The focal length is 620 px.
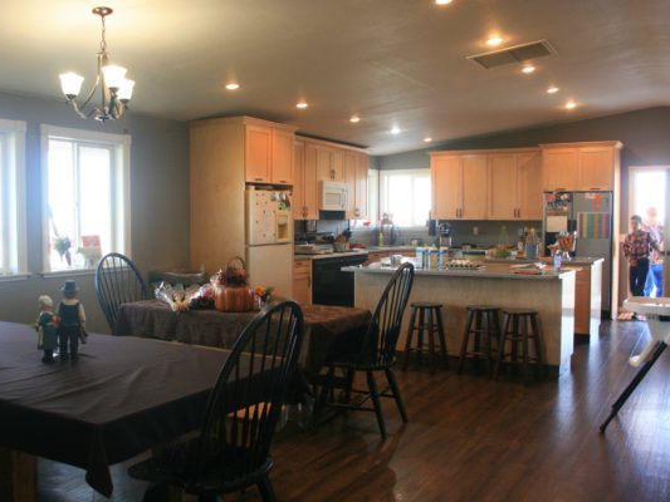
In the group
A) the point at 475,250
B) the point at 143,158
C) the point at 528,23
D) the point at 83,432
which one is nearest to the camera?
the point at 83,432

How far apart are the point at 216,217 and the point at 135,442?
4657mm

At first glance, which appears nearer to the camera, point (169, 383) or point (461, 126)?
point (169, 383)

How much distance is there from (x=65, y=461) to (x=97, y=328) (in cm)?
394

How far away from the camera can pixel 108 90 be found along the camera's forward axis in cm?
367

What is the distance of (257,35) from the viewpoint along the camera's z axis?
4084 mm

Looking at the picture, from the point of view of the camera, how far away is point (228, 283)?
378 cm

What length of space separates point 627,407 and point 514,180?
16.9 ft

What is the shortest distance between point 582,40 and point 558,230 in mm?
3480

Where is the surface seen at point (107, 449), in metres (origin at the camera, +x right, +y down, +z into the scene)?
(-0.65, 0.57, 1.77)

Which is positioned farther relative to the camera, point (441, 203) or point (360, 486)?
point (441, 203)

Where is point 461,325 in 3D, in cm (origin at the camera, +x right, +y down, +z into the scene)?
(111, 65, 548)

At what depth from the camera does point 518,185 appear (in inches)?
354

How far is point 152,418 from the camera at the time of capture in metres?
1.92

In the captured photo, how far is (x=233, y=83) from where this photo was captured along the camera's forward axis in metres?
5.22

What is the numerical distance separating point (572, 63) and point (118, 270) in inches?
179

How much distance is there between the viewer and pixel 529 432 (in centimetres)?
377

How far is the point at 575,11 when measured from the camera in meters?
4.34

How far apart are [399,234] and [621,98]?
3889 mm

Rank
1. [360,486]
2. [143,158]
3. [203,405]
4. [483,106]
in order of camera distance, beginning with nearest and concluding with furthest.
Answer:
[203,405]
[360,486]
[143,158]
[483,106]

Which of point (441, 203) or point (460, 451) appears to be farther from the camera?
point (441, 203)

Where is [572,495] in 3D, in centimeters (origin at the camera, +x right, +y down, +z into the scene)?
(110, 113, 290)

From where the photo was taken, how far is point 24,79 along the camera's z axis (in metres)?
4.55
